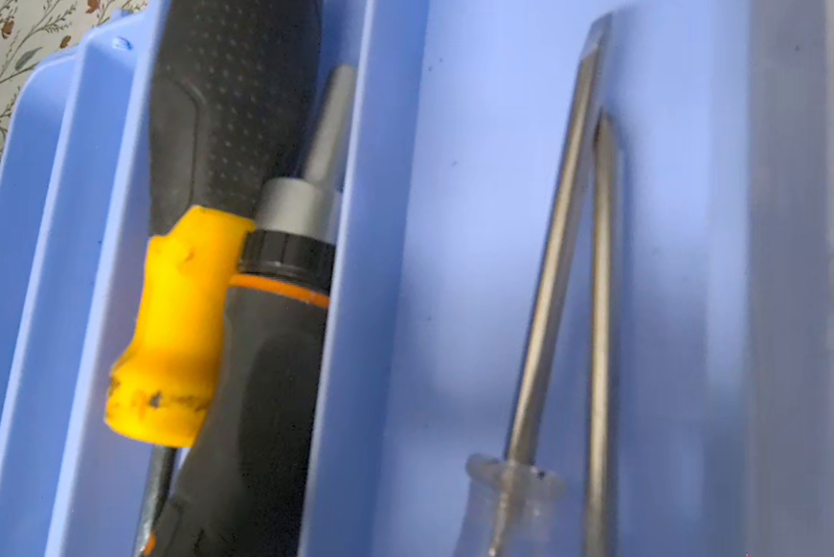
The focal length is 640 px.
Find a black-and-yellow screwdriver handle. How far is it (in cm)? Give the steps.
Pixel: (241, 26)
Endpoints: (149, 149), (279, 175)
Apparent span = sqrt((279 - 149)^2 + (175 - 149)^2) = 133 px
Real span: about 2.6 cm
Distance = focal length * real span / apparent span = 640 * 2.6 / 133 = 12.5 cm
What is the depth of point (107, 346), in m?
0.14
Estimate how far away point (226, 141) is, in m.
0.13
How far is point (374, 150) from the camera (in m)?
0.13
